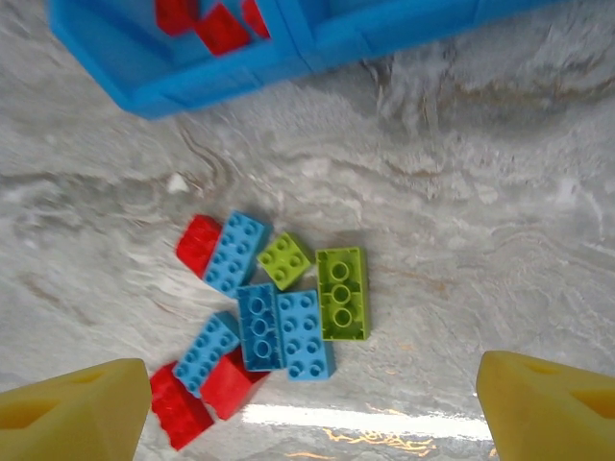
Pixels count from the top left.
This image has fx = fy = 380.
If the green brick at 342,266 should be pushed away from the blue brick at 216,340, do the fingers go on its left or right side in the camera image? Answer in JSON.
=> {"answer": "left"}
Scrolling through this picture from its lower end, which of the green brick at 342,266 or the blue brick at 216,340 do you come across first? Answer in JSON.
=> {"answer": "the blue brick"}
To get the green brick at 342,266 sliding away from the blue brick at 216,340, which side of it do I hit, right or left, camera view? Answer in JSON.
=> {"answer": "left"}
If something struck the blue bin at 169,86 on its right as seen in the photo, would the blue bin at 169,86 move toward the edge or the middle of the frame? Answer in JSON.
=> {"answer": "the edge"}
